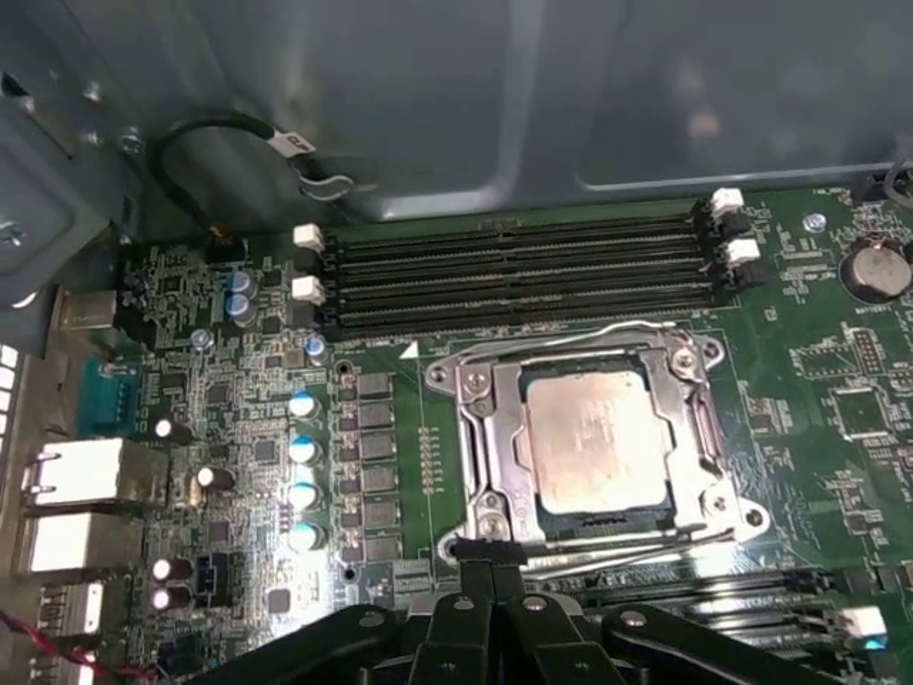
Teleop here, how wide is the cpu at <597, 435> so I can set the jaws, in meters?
0.043 meters

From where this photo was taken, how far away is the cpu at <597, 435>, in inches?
7.1 inches

